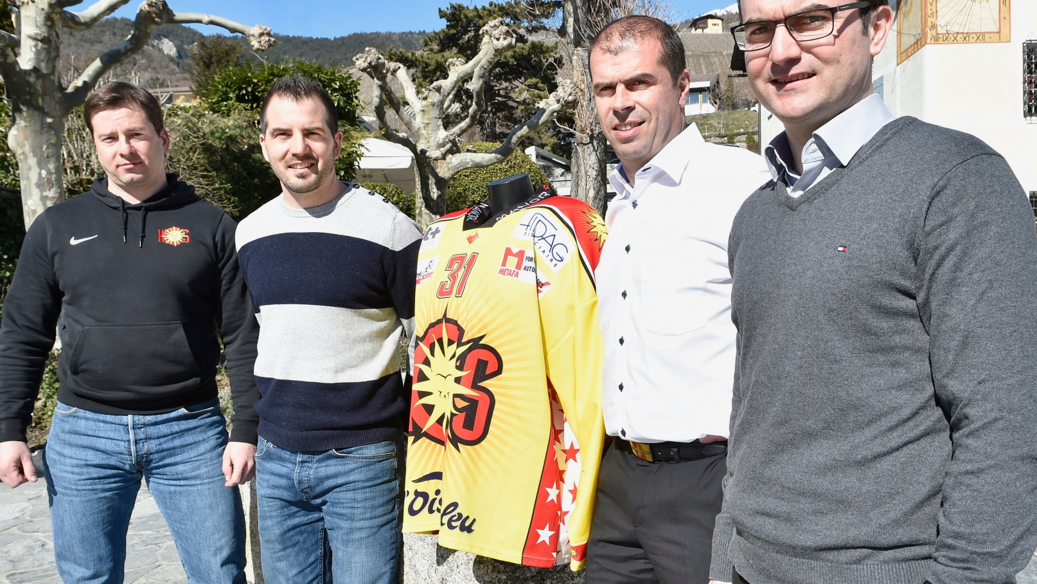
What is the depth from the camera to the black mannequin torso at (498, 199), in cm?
243.0
